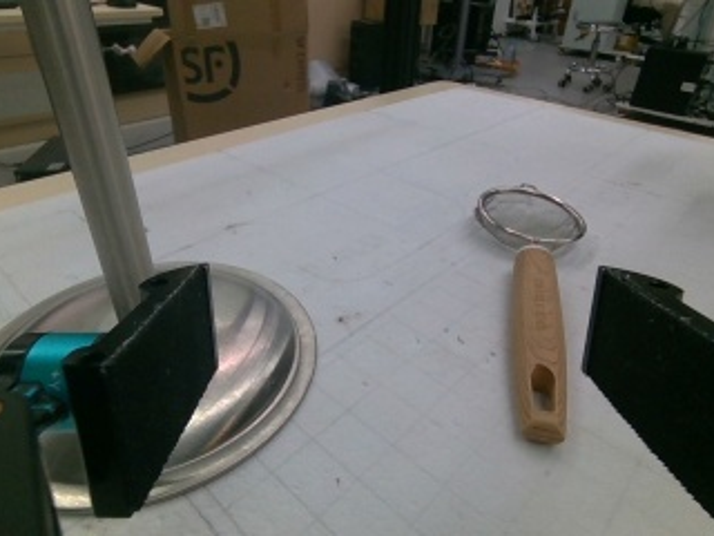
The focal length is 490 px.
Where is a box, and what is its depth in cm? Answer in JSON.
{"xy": [233, 45], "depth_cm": 169.4}
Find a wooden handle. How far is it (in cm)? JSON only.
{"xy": [538, 347], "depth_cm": 21.1}
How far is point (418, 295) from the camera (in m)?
0.268
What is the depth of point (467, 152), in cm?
46.3
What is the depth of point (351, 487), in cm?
17.1
